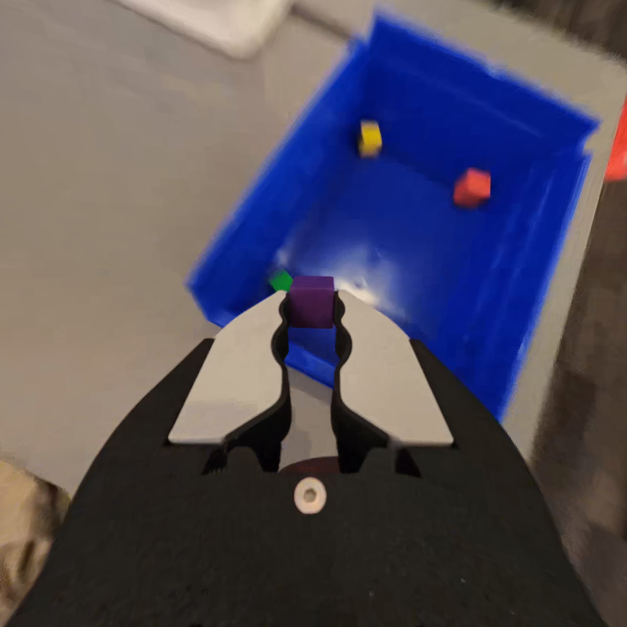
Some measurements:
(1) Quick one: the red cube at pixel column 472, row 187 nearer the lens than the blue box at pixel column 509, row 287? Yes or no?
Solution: No.
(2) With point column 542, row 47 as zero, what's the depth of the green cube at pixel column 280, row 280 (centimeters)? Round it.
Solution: Approx. -12 centimetres.
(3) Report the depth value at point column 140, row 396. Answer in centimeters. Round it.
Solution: Approx. 24 centimetres.
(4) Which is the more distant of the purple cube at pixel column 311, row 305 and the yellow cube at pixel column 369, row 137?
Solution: The yellow cube.
